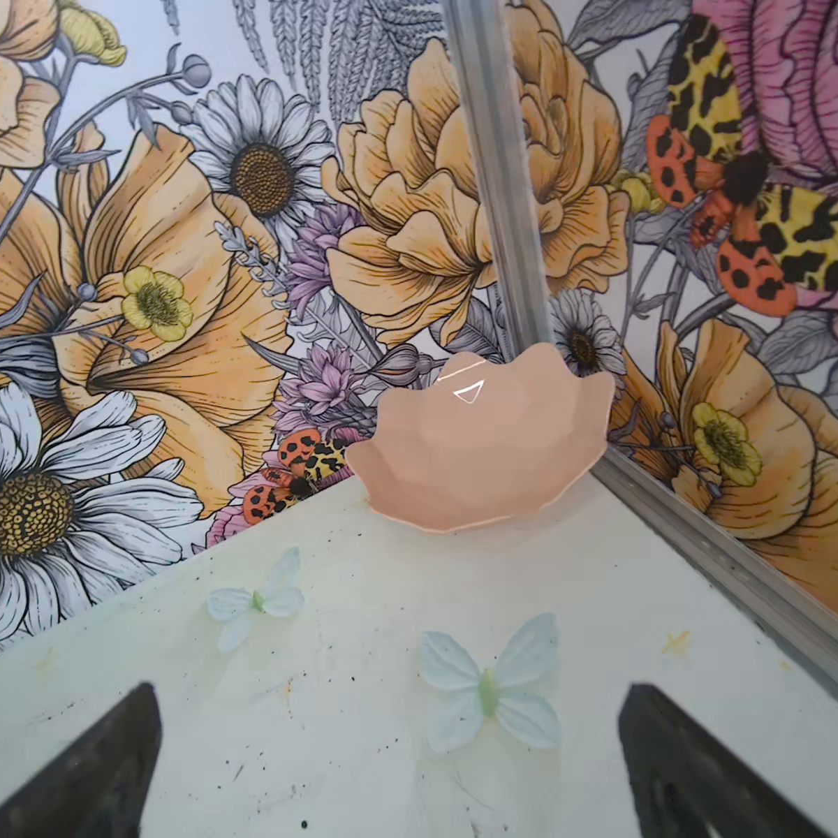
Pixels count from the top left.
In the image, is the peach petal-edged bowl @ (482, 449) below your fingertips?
no

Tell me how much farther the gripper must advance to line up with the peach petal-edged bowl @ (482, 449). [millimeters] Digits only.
381

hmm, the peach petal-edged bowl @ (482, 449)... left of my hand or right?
right

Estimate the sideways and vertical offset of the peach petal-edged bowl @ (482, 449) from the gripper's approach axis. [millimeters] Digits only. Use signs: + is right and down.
[102, 143]

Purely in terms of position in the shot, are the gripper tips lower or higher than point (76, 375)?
lower

